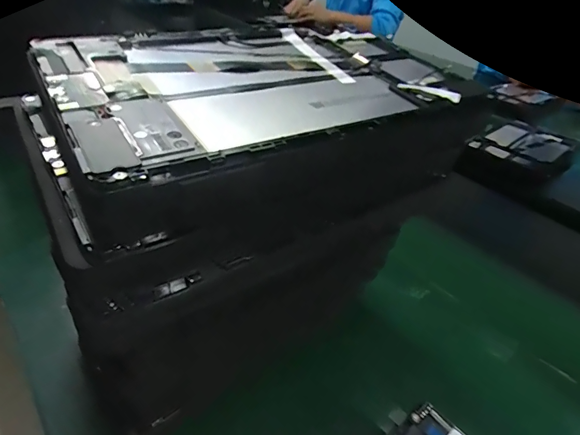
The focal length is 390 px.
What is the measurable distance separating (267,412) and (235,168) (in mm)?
216

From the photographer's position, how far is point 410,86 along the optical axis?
23.7cm

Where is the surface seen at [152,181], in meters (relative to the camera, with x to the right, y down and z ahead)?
(-0.048, -0.013, 0.136)

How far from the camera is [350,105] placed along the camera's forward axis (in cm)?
21.4

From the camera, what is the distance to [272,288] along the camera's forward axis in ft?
0.679

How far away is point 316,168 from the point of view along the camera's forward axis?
18.3 cm

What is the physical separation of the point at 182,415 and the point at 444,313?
0.275 meters

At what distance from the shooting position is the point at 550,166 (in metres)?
0.729

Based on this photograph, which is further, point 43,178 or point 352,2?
point 352,2

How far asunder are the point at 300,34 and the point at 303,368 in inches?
10.16

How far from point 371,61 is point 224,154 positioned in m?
0.154

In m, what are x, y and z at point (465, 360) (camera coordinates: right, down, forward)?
(0.166, 0.135, 0.366)

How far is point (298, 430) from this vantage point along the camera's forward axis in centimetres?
30.0

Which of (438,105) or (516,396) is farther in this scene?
(516,396)

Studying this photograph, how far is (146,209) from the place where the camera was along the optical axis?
5.47 inches

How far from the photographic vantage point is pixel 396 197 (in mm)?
236

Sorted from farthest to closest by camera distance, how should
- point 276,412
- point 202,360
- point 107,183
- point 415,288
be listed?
point 415,288 > point 276,412 > point 202,360 > point 107,183

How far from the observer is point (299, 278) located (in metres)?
0.216

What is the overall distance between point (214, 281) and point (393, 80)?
0.164m

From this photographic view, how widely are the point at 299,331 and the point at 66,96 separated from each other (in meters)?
0.212

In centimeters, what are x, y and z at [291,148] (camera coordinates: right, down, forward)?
(0.1, -3.0, 16.9)

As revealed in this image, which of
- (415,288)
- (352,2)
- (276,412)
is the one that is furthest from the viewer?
(352,2)

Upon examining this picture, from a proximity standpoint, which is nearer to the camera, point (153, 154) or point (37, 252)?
point (153, 154)
